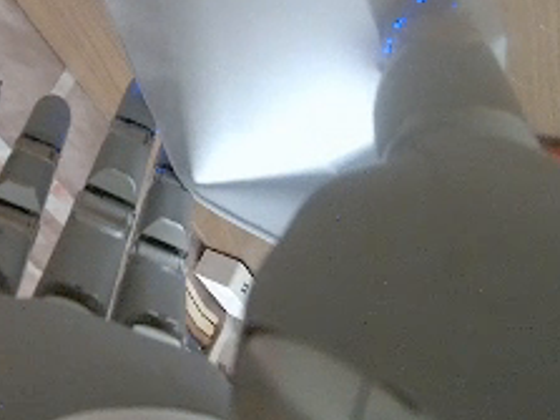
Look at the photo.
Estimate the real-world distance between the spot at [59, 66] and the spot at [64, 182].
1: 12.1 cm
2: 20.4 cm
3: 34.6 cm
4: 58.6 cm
1
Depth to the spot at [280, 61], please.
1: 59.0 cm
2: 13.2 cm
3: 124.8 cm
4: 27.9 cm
2
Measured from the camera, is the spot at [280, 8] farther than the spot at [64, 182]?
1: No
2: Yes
1
